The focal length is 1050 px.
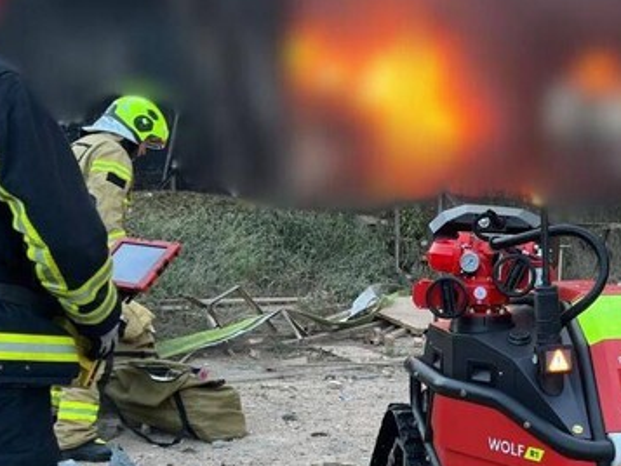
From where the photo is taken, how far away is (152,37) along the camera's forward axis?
30.3 feet

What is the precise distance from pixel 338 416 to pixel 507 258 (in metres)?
2.89

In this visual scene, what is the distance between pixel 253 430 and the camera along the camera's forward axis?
5918 millimetres

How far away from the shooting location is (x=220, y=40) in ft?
30.9

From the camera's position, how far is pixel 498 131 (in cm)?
811

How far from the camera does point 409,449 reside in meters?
3.89

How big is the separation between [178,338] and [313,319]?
113 centimetres

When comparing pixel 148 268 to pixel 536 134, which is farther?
pixel 536 134

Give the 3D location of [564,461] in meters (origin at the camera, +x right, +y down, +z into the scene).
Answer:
(0.76, 0.69, 3.08)

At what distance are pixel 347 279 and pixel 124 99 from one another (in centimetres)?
526

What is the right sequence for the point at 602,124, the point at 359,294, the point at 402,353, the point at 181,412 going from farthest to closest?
the point at 359,294, the point at 402,353, the point at 602,124, the point at 181,412

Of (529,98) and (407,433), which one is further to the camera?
(529,98)

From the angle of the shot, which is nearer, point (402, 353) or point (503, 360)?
point (503, 360)

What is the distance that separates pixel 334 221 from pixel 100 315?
8268mm

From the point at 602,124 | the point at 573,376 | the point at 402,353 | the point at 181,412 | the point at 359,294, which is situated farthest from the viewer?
the point at 359,294

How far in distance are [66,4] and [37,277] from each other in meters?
6.85

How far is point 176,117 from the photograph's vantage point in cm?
944

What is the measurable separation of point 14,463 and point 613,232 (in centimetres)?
879

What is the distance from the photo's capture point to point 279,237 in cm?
1060

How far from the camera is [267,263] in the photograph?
1042cm

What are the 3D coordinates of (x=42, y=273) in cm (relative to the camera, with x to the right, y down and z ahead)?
(-56, 9, 234)

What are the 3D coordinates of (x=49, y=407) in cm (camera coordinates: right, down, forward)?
(-58, 39, 248)

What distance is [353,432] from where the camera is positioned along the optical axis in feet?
19.1
